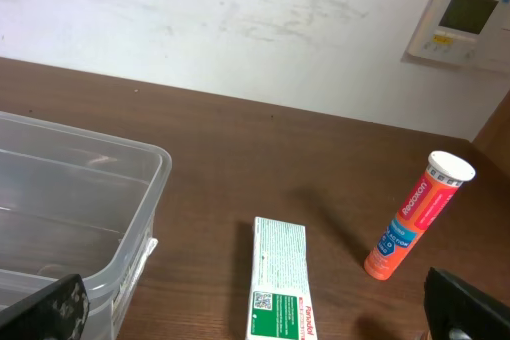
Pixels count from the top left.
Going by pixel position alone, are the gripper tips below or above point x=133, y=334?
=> above
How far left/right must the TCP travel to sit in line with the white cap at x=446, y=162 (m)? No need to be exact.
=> right by 0.16 metres
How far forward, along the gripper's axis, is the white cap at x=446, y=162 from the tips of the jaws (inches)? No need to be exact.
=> 6 inches
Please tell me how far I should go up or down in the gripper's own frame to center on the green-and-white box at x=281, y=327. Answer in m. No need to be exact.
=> down by 0.12 metres
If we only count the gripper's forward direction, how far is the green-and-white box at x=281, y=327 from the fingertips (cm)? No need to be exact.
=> 9 centimetres
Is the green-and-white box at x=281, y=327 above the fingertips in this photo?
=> no
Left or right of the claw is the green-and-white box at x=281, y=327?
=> right
